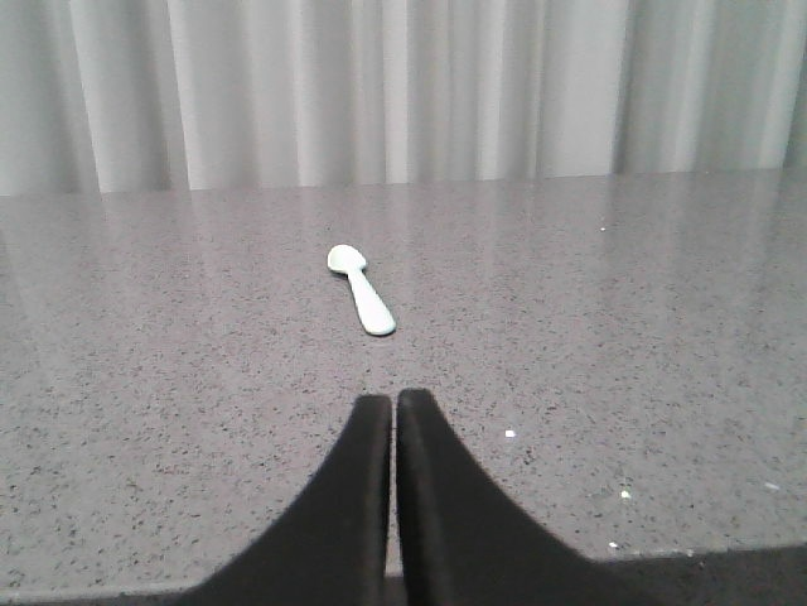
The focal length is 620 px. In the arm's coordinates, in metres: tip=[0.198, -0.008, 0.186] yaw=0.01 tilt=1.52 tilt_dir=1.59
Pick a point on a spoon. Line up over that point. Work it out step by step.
Spoon: at (346, 259)
Where the gripper would land: below the image
Offset right in the image: about -0.034 m
Offset up in the image: about 0.391 m
Image right, in the arm's axes = (cos(yaw), sin(yaw)) = (cos(0.01), sin(0.01)) = (1.000, 0.010)
Image up, in the arm's axes = (-sin(yaw), cos(yaw)) = (-0.010, 1.000)
Move = offset right * image right + offset up * image up = -0.034 * (1.000, 0.010) + 0.391 * (-0.010, 1.000) = (-0.038, 0.391) m
Target = tip + move = (0.198, -0.008) + (-0.038, 0.391) = (0.160, 0.383) m
Distance to move = sqrt((-0.038)^2 + 0.391^2) = 0.393 m
Lined up already (within 0.02 m)? 0.393 >= 0.02, so no
